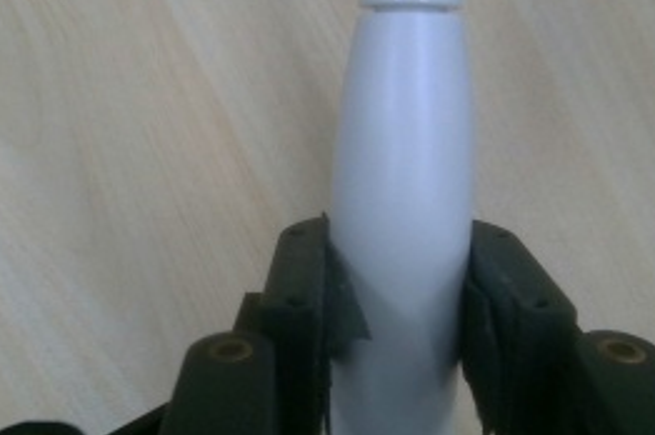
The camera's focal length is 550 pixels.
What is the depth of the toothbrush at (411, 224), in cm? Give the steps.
Real size ≈ 2.2 cm
Opposite edges: (331, 224), (468, 225)
Apparent size = sqrt((468 - 331)^2 + (225 - 224)^2) = 137 px
Distance from the camera = focal length * real size / apparent size = 550 * 2.2 / 137 = 8.8 cm
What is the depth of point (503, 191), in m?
0.149
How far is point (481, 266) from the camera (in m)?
0.087
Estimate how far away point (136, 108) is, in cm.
14.4
